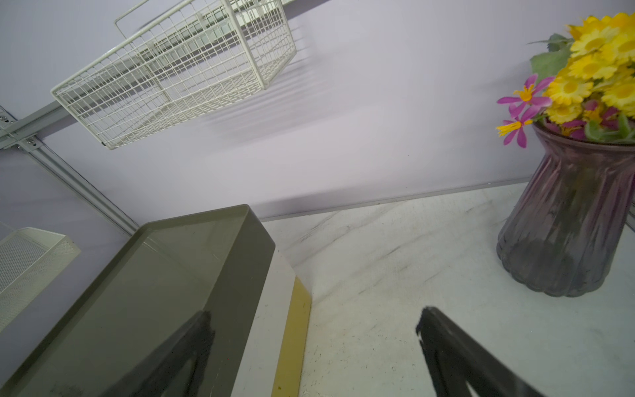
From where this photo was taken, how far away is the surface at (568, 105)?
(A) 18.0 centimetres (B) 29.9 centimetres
A
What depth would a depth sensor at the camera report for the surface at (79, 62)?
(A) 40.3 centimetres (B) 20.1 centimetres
A
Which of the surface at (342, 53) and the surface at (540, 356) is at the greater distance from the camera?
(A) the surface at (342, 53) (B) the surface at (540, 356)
A
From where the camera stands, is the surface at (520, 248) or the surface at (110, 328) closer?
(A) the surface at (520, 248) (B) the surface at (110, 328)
B
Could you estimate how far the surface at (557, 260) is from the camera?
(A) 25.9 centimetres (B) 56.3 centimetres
A
